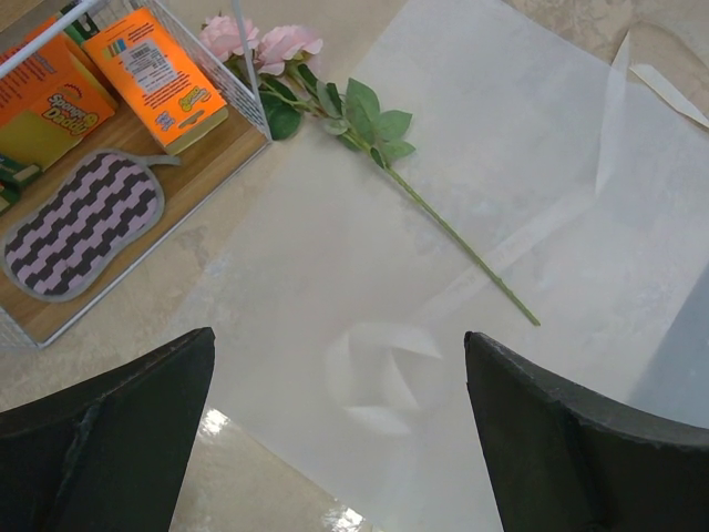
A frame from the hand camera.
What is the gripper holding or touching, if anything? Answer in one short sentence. The gripper is open and doesn't appear to be holding anything.
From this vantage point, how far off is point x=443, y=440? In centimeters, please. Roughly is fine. 42 cm
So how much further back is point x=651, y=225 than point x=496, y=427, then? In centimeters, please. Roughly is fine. 37 cm
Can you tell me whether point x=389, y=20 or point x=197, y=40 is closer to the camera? point x=197, y=40
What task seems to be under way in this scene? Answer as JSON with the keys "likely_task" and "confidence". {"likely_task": "wrapping the flowers in the translucent sheet", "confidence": "medium"}
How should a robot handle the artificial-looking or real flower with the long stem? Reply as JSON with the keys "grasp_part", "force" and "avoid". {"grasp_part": "the bare green stem", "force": "gentle", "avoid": "squeezing the pink petals or the leaves"}
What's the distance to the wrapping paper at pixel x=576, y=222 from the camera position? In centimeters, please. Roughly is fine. 48 cm
